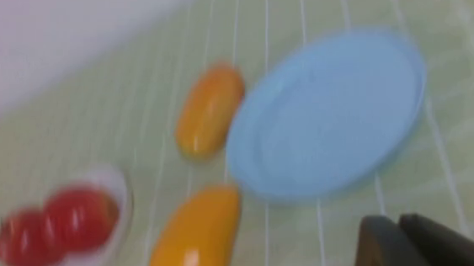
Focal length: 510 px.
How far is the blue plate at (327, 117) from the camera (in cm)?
44.8
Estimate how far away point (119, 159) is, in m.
0.69
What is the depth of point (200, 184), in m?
0.54
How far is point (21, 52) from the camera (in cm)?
93.6
